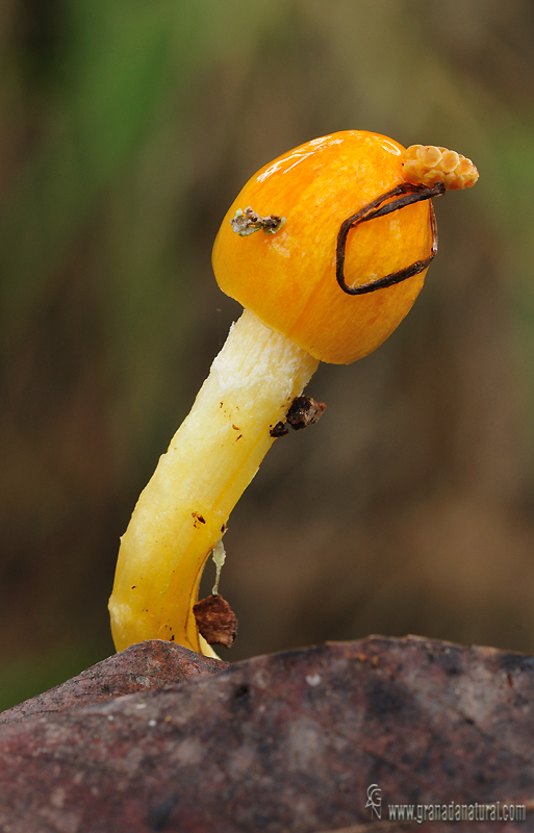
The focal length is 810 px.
The span of the yellow mushroom cap at (312, 238) from edge to edge is 1.4 cm.
Physically, the mushroom stem at (203, 482) is about 2.4 cm in length.
At its longest, the mushroom measures roughly 3.6 cm.
The real-world width of the mushroom stem at (203, 482) is close to 0.6 cm.
